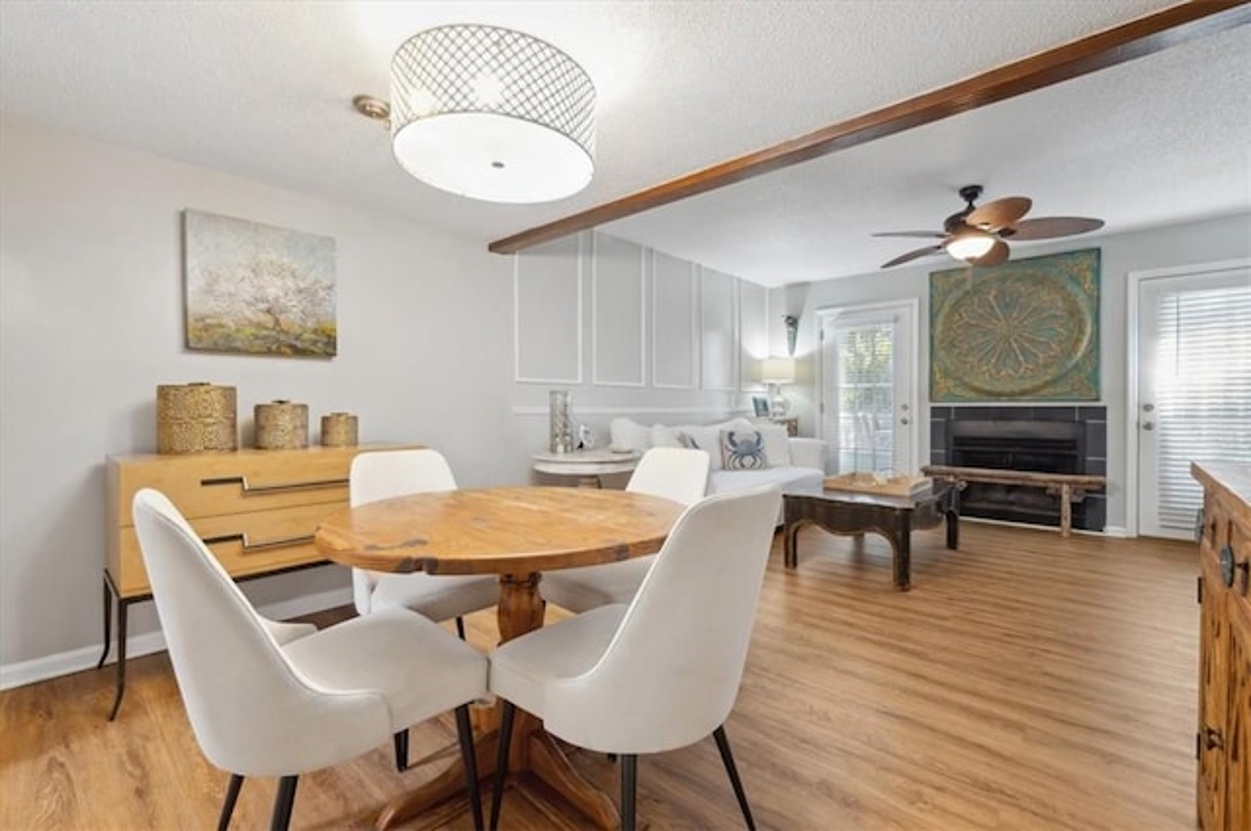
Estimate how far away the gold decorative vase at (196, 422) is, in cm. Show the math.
Edges: (156, 418), (237, 418)
Physical span ≈ 33.0 cm
Apparent span = 237 - 156 = 81 px
Focal length ≈ 580 px
Depth = focal length × physical span / apparent span = 580 × 33.0 / 81 = 236.3 cm
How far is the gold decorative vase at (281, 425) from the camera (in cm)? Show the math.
Edges: (254, 425), (309, 425)
Physical span ≈ 24.8 cm
Apparent span = 309 - 254 = 55 px
Depth = focal length × physical span / apparent span = 580 × 24.8 / 55 = 261.5 cm
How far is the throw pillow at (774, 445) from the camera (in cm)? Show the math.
Edges: (771, 424), (777, 466)
Physical span ≈ 36.5 cm
Apparent span = √((777 - 771)² + (466 - 424)²) = 42 px
Depth = focal length × physical span / apparent span = 580 × 36.5 / 42 = 504.0 cm
